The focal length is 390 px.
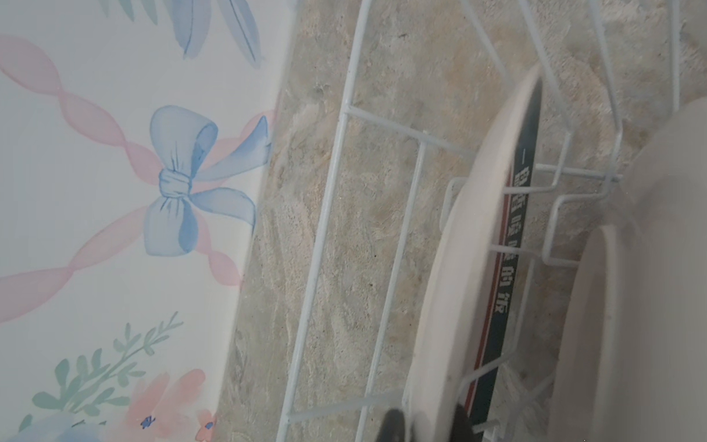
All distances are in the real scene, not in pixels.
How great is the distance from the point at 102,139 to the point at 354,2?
25.5 cm

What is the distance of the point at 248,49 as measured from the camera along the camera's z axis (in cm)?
44.9

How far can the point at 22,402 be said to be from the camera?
1.305 feet

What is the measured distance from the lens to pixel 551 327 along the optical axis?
215 millimetres

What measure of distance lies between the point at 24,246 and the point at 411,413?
0.405 m

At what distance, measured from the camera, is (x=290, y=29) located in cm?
47.0

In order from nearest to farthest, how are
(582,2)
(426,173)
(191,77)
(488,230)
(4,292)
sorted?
1. (488,230)
2. (582,2)
3. (426,173)
4. (4,292)
5. (191,77)

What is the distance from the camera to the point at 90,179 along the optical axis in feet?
1.285

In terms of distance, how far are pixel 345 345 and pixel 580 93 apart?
25.4cm

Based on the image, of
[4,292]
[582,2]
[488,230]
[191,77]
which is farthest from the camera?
[191,77]

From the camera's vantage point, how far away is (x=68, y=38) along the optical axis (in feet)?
1.186

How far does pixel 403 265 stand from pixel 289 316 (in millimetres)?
150

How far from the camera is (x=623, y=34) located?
0.196 metres

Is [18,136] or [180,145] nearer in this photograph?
[18,136]

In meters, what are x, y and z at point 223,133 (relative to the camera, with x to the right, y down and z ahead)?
(-0.136, -0.089, 0.452)

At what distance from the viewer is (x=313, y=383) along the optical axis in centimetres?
36.5

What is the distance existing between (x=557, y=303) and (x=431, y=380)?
0.557 feet

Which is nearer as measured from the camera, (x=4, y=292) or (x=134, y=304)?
(x=4, y=292)

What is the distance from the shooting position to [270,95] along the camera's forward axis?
47.5 cm

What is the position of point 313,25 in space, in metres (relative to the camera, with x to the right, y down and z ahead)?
(-0.039, -0.191, 0.414)

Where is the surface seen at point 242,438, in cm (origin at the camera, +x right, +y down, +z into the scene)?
(-10.9, 20.8, 43.7)

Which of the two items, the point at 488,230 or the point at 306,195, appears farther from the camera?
the point at 306,195

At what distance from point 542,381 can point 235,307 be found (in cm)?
37.5
